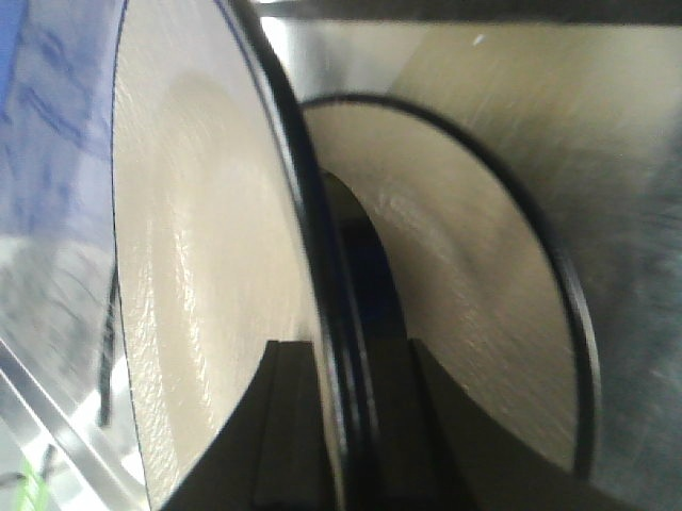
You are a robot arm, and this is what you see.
need distance the spot at <166, 256> to the spot at <346, 30>
(in inches) Digits only.

5.6

need distance the spot at <588, 397> to the spot at <206, 151>
(in inches) Digits only.

5.7

need distance the spot at <679, 324> to the spot at <213, 142>
(in inches) Digits only.

6.7

